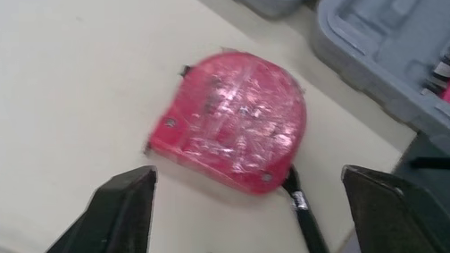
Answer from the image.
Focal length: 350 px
From the image, the width of the tape measure is estimated at 0.055 meters.
